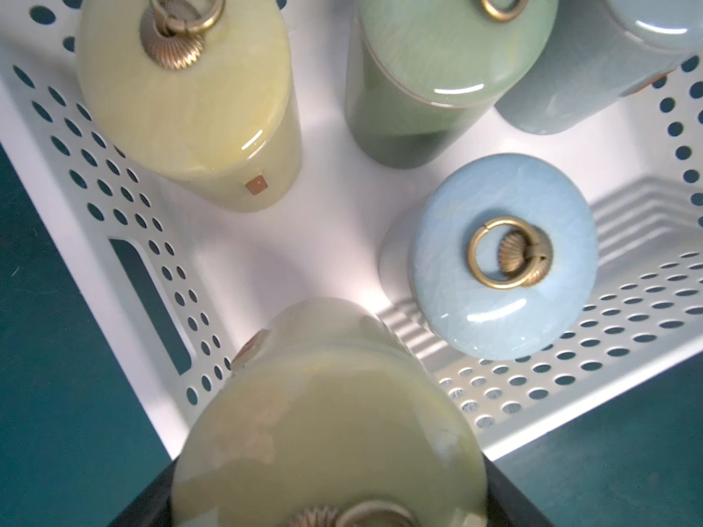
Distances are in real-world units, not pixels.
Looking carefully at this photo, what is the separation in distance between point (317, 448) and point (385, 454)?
0.015 m

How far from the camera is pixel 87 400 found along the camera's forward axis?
190mm

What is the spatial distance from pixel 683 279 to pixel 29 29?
35.7cm

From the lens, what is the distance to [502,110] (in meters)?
0.202

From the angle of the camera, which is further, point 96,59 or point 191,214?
point 191,214

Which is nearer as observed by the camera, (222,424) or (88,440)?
(222,424)

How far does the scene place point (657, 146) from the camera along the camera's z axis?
0.692 feet

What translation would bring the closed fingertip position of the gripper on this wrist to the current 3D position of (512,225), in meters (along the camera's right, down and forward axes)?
(0.064, -0.070, 0.023)

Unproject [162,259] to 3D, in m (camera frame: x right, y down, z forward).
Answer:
(-0.106, -0.002, 0.160)

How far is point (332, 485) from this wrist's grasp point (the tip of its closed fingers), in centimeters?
3.4

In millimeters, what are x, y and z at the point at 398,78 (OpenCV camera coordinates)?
(17, -66, 119)

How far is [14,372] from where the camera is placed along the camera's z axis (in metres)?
0.186

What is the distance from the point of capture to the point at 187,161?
0.108 metres

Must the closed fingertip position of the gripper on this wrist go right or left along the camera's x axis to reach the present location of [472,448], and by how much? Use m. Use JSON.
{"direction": "right", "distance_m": 0.034}

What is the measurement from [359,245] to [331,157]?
57 mm

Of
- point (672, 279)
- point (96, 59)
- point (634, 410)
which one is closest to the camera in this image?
point (96, 59)

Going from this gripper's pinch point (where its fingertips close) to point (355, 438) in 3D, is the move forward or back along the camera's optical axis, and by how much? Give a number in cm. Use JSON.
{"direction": "back", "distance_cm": 2.9}

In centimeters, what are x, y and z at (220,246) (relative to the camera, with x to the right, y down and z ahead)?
(-8.7, -1.0, 19.3)

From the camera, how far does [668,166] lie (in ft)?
0.691

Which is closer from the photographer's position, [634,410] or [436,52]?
[436,52]

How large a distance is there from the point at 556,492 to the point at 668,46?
10.33 inches

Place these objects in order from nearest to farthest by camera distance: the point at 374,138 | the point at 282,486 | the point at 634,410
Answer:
the point at 282,486
the point at 374,138
the point at 634,410

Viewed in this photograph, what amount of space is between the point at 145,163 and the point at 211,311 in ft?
0.340

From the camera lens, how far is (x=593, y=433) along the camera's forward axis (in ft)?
0.733

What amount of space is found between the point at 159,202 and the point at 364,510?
0.641 feet

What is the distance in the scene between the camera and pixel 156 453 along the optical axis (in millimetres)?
194

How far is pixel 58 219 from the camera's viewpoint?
4.39 inches
